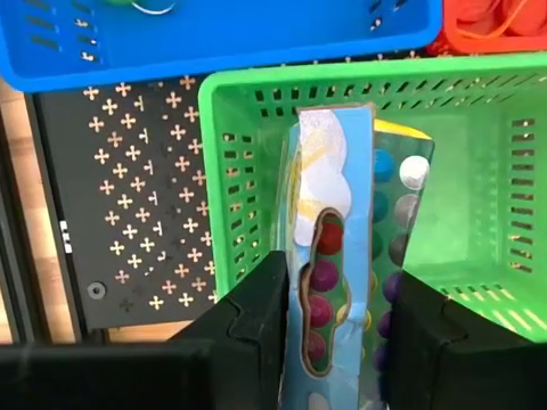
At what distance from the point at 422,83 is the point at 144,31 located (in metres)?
0.132

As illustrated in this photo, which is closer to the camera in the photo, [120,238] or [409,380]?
[409,380]

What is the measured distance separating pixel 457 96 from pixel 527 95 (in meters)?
0.028

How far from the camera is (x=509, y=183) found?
0.570 ft

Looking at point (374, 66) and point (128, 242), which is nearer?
point (374, 66)

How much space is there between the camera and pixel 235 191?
5.99 inches

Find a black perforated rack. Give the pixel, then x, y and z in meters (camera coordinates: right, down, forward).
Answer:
[120, 228], at (-0.079, 0.012, 0.194)

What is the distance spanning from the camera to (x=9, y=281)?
32.8 cm

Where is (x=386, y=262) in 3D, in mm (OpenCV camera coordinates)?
(24, 12, 76)

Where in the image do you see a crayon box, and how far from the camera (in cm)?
(337, 228), 7.3 cm

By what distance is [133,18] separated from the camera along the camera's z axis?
180mm

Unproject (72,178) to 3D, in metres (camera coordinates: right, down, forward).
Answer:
(-0.102, -0.014, 0.192)

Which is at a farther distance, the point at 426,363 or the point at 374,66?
the point at 374,66

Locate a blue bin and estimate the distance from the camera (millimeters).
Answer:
[210,41], 180 millimeters

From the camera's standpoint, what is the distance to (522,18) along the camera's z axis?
170 millimetres

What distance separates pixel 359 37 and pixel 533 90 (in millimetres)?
79

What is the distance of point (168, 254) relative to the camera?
195 millimetres

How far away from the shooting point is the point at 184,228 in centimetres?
19.3

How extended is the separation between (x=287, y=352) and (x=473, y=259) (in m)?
0.150

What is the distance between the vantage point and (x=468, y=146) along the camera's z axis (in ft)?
0.596
